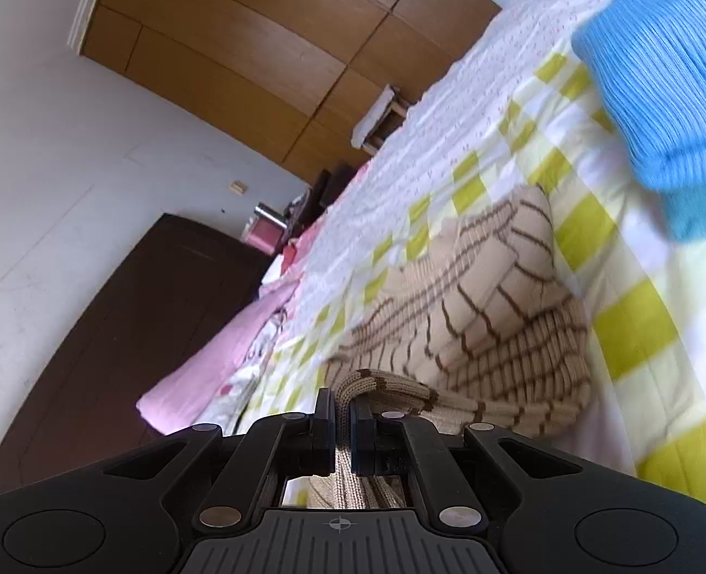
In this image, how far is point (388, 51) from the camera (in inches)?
81.28

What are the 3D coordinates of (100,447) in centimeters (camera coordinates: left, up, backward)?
(79.9, -50.5, -104.6)

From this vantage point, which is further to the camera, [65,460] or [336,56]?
[336,56]

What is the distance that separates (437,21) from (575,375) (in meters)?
2.29

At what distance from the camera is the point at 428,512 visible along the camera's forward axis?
5.9 centimetres

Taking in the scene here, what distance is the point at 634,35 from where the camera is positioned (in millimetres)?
153

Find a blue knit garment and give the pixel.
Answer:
(686,100)

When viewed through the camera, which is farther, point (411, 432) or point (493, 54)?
point (493, 54)

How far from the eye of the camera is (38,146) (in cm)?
160.8

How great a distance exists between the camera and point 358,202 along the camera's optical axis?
1.22 metres

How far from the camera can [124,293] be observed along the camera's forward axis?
143.0cm

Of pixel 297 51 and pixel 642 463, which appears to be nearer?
pixel 642 463

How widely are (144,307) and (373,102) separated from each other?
172.0 centimetres

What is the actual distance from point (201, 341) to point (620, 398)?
1466 mm

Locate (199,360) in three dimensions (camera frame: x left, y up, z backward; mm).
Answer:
(506, -243, -1274)

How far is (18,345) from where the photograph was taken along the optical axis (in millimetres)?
1117

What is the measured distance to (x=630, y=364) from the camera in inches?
8.46

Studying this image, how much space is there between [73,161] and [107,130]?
1.222 feet
